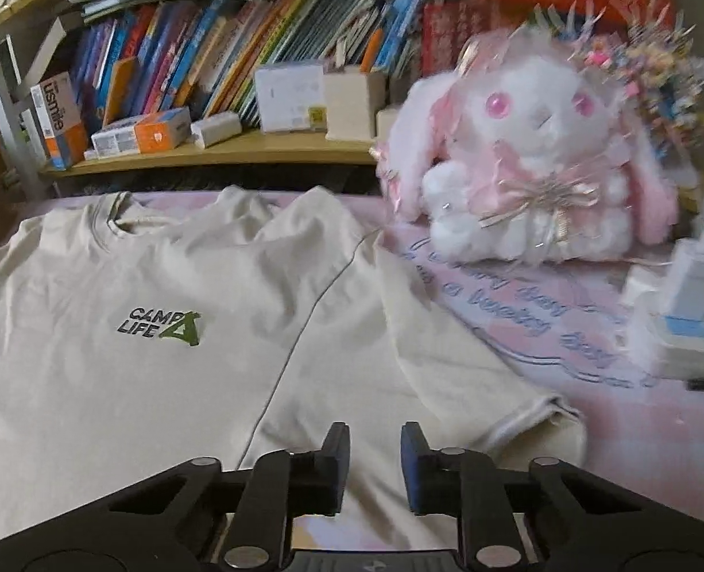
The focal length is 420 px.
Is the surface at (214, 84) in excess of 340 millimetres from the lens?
yes
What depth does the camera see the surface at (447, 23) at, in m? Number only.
0.351
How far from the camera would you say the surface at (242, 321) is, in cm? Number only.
28.6
